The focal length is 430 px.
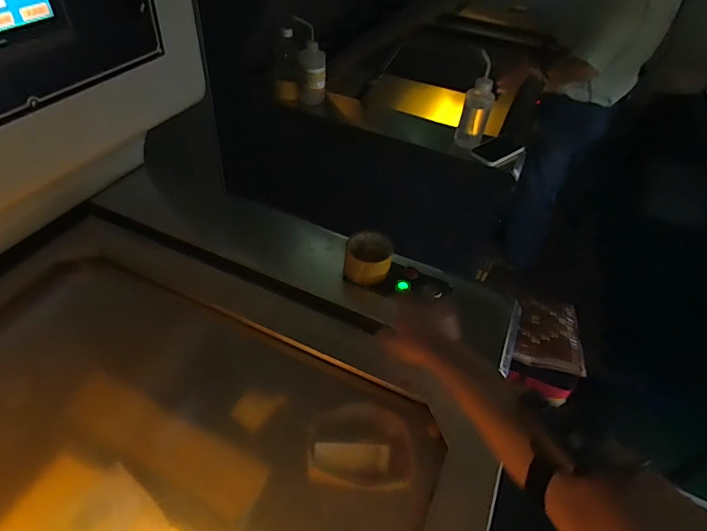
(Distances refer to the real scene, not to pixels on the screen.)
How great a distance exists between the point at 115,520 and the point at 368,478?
42.6 cm

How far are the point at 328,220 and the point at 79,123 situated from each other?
93.3 centimetres

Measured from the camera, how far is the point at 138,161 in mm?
966

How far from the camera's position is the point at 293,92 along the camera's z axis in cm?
126.9

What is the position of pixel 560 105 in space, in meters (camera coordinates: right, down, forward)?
(0.756, -0.581, 1.569)

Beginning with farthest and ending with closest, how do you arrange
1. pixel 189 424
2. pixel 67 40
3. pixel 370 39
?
1. pixel 370 39
2. pixel 189 424
3. pixel 67 40

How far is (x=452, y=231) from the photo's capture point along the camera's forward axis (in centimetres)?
139.0

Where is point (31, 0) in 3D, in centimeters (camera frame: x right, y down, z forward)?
(-35.2, -28.9, 46.0)

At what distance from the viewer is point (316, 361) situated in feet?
2.353

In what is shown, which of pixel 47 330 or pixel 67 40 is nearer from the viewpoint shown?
pixel 67 40

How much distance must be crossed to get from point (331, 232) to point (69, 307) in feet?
2.845

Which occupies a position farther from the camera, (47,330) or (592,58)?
(592,58)

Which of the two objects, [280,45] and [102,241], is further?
[280,45]

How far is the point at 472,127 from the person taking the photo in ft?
3.666

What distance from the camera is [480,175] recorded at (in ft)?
3.921

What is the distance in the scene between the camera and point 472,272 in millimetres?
1425

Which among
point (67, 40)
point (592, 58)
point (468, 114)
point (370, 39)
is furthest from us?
point (370, 39)

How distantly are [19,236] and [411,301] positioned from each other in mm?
677

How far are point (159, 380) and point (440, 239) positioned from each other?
93.2 cm

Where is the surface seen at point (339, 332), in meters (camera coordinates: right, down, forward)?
(-0.022, 0.115, 0.732)

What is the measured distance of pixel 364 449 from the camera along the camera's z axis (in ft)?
2.624

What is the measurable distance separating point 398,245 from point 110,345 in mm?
965

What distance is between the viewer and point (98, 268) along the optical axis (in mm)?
868
